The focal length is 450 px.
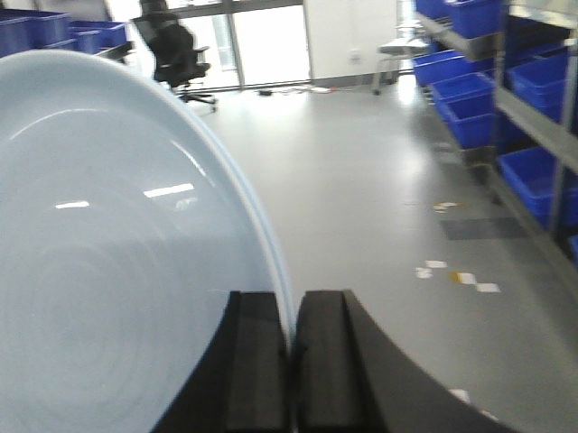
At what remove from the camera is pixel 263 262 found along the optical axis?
0.425ft

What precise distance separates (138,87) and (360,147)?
301.9cm

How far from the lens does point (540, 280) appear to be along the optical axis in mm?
1650

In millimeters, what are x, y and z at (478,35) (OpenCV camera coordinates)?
(834, -739, 2003)

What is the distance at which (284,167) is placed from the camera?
116.09 inches

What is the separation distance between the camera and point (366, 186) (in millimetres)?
2544

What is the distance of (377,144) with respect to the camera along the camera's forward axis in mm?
3079

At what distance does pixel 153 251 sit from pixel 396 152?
9.475 ft

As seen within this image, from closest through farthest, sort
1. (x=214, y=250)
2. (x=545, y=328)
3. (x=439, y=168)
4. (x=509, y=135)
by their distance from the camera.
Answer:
1. (x=214, y=250)
2. (x=545, y=328)
3. (x=509, y=135)
4. (x=439, y=168)

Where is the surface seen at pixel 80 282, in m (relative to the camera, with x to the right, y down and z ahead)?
(-0.073, 0.028, 0.157)

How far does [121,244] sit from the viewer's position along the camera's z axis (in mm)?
152

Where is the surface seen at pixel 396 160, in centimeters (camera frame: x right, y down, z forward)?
(67.0, -26.2, 280.1)

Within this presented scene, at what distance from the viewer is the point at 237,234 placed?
0.135 m

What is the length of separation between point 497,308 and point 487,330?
0.118 meters

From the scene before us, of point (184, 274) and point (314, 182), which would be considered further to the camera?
point (314, 182)

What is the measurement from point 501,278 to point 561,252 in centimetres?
25.7

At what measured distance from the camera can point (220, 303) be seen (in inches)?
5.52

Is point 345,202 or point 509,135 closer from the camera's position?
point 509,135

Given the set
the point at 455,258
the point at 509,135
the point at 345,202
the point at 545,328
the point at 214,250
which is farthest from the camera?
the point at 345,202

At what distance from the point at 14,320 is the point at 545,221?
1.768m

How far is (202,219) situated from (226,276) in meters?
0.019

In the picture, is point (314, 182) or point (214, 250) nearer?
point (214, 250)

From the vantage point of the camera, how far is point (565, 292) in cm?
156.6
